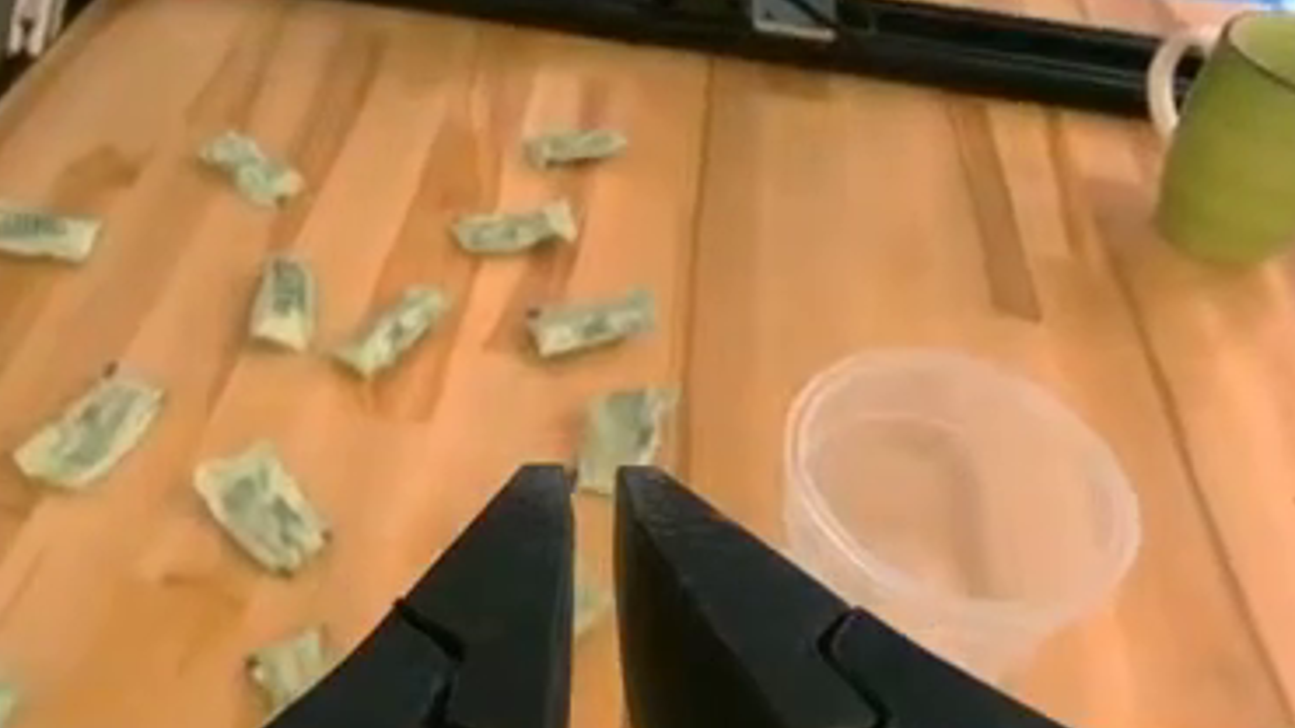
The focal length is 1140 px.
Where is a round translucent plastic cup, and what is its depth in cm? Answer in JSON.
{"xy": [960, 502], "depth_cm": 44.6}
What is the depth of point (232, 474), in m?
0.425
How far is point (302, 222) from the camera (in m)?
0.542
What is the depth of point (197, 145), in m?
0.581
